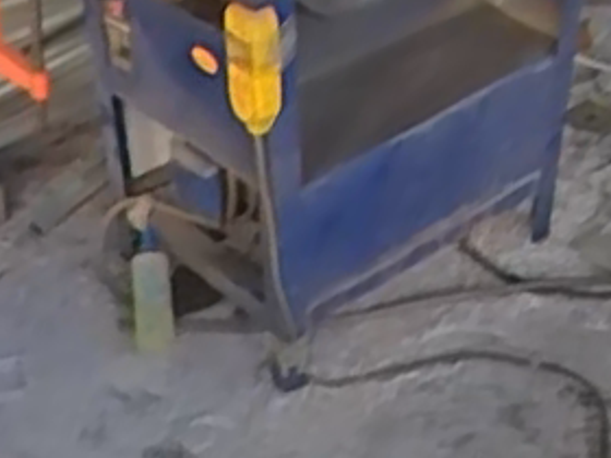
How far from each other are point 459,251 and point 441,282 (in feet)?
0.158

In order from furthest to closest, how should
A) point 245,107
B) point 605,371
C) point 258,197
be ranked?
1. point 605,371
2. point 258,197
3. point 245,107

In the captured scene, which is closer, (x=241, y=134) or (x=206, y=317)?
(x=241, y=134)

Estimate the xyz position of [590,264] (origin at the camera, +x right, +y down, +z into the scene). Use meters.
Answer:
(0.389, 0.049, 1.764)

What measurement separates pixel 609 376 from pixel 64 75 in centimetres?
87.6

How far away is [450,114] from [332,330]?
1.098 ft

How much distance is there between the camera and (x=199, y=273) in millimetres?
1641

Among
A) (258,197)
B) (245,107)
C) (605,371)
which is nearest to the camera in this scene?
(245,107)

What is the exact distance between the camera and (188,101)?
149.0 cm

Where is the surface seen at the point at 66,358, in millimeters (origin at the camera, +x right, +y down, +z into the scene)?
(-317, 172, 1653)

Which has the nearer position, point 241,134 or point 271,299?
point 241,134

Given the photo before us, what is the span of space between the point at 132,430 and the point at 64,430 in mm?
85

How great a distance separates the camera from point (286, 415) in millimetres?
1571

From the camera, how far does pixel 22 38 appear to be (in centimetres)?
179.2

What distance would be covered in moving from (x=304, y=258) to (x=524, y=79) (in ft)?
1.205

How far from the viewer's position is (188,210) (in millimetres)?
1640

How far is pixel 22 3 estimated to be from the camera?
1.779m

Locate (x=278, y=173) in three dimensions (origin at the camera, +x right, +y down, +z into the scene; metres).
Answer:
(-0.031, -0.063, 1.416)

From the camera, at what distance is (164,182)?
1647mm

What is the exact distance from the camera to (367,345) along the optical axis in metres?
1.650

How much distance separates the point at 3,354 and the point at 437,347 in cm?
57.7

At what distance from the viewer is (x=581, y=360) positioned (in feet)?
5.389
